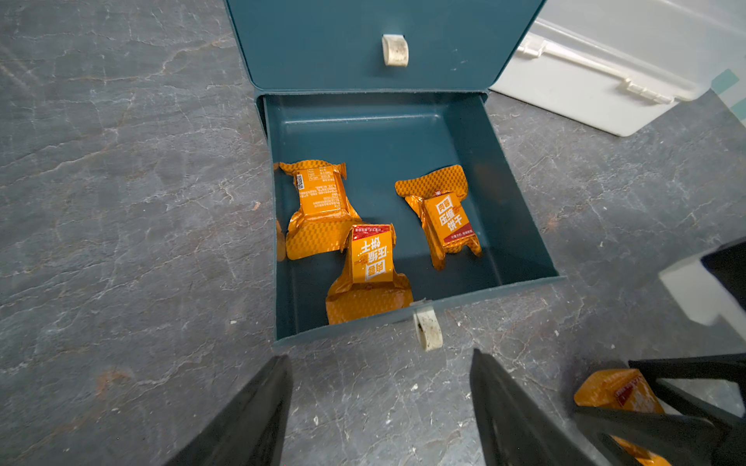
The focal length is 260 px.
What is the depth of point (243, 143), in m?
0.25
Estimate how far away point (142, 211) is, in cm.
21.1
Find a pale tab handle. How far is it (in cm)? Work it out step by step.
Pixel: (394, 42)
Endpoints: (395, 34), (395, 66)
Apparent size = 66 - 34 = 32 px
True size ≈ 2.0 cm
Distance from the camera = focal length × true size / apparent size = 260 × 2.0 / 32 = 16.2 cm
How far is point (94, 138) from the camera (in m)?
0.23
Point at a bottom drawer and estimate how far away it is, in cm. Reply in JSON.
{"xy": [397, 136], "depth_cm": 27.9}
